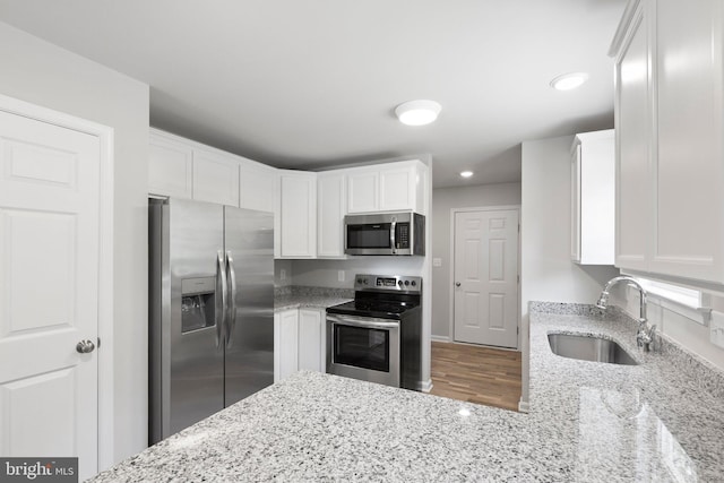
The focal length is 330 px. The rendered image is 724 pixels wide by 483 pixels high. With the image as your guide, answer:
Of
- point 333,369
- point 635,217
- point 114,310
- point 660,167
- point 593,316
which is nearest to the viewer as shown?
point 660,167

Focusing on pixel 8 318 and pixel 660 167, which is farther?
pixel 8 318

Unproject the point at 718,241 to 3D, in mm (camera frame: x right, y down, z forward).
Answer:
(628, 0, 589)

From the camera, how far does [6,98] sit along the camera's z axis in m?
1.45

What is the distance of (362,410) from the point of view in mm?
1009

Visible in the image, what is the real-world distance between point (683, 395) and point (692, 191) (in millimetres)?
950

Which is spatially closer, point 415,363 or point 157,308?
point 157,308

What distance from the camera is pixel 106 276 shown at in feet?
5.83

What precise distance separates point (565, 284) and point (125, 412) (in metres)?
3.18

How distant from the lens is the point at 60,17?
1.42 m

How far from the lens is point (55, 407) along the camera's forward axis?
62.1 inches

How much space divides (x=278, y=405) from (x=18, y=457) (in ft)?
4.49

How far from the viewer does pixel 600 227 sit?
2219 millimetres

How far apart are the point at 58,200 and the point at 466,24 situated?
2049 millimetres

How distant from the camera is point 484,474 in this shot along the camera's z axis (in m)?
0.71

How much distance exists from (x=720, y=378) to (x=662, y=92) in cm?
105

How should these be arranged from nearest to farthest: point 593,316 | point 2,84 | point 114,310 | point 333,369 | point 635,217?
point 635,217
point 2,84
point 114,310
point 593,316
point 333,369

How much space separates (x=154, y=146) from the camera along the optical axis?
7.55 feet

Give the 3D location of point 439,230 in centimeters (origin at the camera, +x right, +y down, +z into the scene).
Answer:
(120, -18, 519)

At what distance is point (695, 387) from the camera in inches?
49.9

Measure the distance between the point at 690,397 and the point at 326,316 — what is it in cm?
248

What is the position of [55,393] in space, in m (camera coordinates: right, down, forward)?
(-1.44, 0.72, 1.58)

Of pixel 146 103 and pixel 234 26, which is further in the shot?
pixel 146 103
